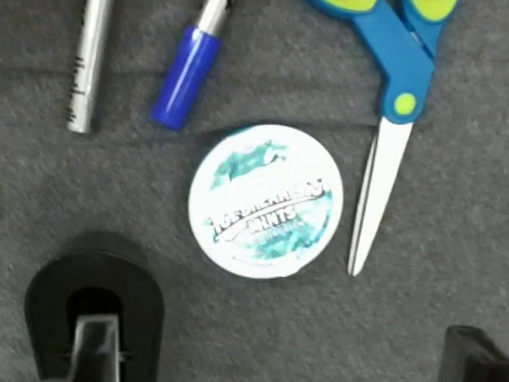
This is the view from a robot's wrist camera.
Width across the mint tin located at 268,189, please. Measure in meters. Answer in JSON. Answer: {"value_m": 0.078}
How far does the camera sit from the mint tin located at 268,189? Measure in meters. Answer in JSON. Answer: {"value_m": 0.304}
